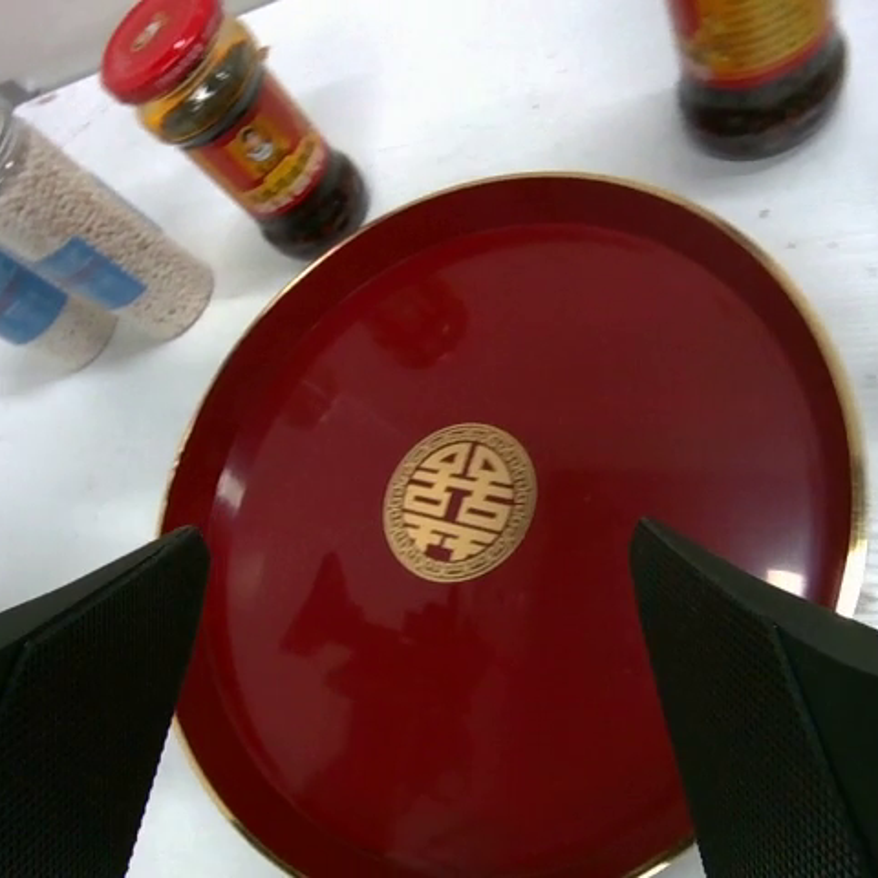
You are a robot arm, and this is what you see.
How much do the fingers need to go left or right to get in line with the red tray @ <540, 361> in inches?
2.0 inches right.
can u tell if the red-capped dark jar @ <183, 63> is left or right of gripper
Left.
